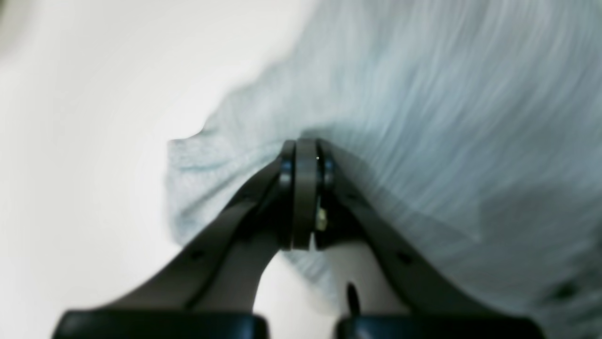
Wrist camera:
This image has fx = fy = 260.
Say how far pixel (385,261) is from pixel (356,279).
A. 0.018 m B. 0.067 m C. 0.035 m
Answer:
A. 0.018 m
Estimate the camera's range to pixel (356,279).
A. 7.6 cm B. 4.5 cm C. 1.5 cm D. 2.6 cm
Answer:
A. 7.6 cm
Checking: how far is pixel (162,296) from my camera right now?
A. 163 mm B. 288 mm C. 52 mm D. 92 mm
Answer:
C. 52 mm
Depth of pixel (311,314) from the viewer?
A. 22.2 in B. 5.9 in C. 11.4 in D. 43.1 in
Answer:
B. 5.9 in
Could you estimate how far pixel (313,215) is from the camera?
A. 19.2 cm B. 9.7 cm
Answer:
B. 9.7 cm
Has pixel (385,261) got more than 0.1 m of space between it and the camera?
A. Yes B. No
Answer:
B. No
